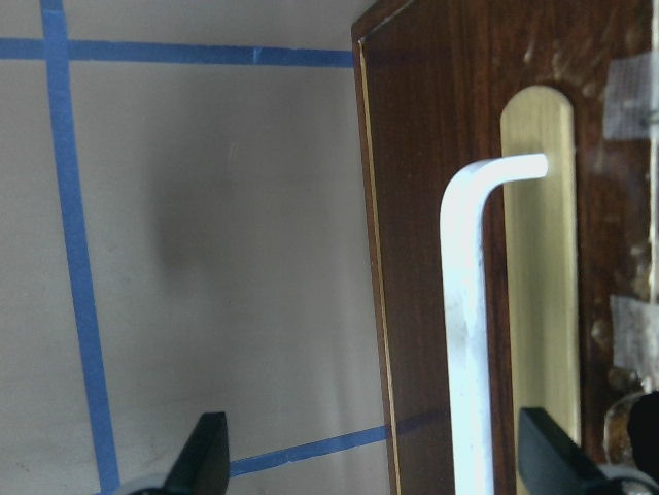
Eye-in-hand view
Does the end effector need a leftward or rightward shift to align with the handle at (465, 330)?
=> Right
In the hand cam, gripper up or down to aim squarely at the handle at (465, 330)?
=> Up
